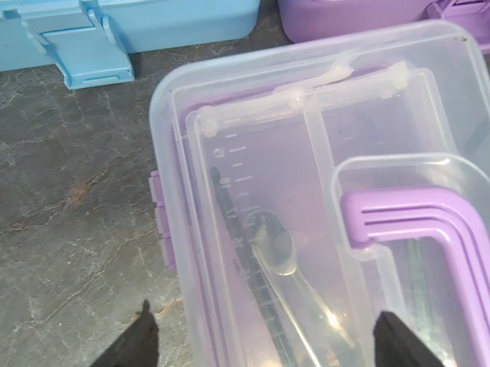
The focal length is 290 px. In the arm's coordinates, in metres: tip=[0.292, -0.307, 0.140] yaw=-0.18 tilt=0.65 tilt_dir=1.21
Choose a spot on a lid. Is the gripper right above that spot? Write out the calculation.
Lid: at (399, 223)
Going straight down, the gripper lands at: (236, 269)
Gap right in the picture ≈ 0.056 m
Gap up in the picture ≈ 0.033 m
Picture right, in the arm's axes = (cos(yaw), sin(yaw)) = (cos(-0.18), sin(-0.18)) = (0.984, -0.179)
Picture up, in the arm's axes = (-sin(yaw), cos(yaw)) = (0.179, 0.984)
Move = gap right · picture right + gap up · picture up = 0.056 · (0.984, -0.179) + 0.033 · (0.179, 0.984) = (0.061, 0.022) m
Target = tip + move = (0.292, -0.307) + (0.061, 0.022) = (0.353, -0.285) m
Distance to move = √(0.061² + 0.022²) = 0.065 m
Lined up (within 0.02 m)? 0.065 ≥ 0.02, so no
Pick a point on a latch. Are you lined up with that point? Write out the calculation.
Latch: at (74, 34)
Going straight down, the gripper lands at: (236, 269)
Gap right in the picture ≈ -0.103 m
Gap up in the picture ≈ 0.141 m
Picture right, in the arm's axes = (cos(yaw), sin(yaw)) = (cos(-0.18), sin(-0.18)) = (0.984, -0.179)
Picture up, in the arm's axes = (-sin(yaw), cos(yaw)) = (0.179, 0.984)
Move = gap right · picture right + gap up · picture up = -0.103 · (0.984, -0.179) + 0.141 · (0.179, 0.984) = (-0.076, 0.157) m
Target = tip + move = (0.292, -0.307) + (-0.076, 0.157) = (0.216, -0.150) m
Distance to move = √((-0.076)² + 0.157²) = 0.174 m
Lined up (within 0.02 m)? 0.174 ≥ 0.02, so no
